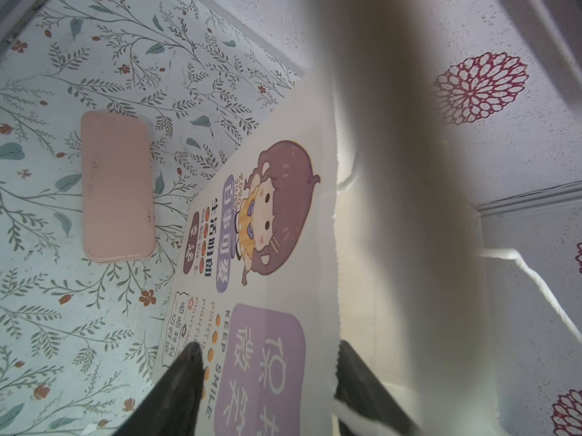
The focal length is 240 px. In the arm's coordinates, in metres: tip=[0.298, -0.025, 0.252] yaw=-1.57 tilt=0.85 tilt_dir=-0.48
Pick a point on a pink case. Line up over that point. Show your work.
Pink case: at (117, 179)
Going straight down, the gripper lands at: (268, 356)
Offset right in the image ≈ -0.078 m
Offset up in the image ≈ 0.136 m
Image right, in the arm's axes = (cos(yaw), sin(yaw)) = (cos(-1.57), sin(-1.57)) = (0.001, -1.000)
Image up, in the arm's axes = (-sin(yaw), cos(yaw)) = (1.000, 0.001)
Move = offset right × image right + offset up × image up = -0.078 × (0.001, -1.000) + 0.136 × (1.000, 0.001) = (0.136, 0.078) m
New position = tip + move = (0.298, -0.025) + (0.136, 0.078) = (0.434, 0.053) m
Distance to move = √(0.136² + 0.078²) = 0.157 m
Lined up to begin with (within 0.02 m)? 0.157 ≥ 0.02, so no
